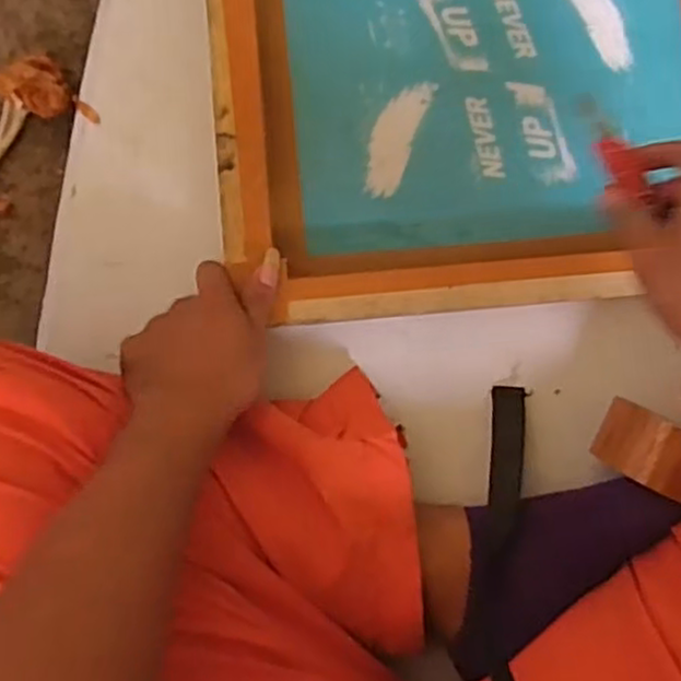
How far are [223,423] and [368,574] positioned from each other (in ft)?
0.47

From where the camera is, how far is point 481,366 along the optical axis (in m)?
0.63

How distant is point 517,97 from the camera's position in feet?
2.07

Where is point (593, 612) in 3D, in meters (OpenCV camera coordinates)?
(0.167, 0.176, 0.521)

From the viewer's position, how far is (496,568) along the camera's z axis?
535mm

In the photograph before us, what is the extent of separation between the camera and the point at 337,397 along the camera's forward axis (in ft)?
1.94

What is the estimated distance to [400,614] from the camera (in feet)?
1.76

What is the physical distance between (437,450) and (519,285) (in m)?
0.15

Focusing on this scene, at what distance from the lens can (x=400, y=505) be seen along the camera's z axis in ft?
1.78

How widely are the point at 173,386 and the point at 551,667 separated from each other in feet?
0.97

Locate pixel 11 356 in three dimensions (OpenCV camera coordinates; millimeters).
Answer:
(-207, 8, 498)

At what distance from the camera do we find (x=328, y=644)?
52.0 centimetres

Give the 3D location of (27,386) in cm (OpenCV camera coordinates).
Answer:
(-18.7, 2.5, 47.6)

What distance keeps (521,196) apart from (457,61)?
0.412 feet

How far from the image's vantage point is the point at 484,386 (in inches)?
24.68

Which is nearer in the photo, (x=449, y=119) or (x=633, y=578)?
(x=633, y=578)

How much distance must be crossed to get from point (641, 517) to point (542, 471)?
0.318ft

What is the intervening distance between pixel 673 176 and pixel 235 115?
31.6 centimetres

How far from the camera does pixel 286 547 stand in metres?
0.52

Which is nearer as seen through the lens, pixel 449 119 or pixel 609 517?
pixel 609 517
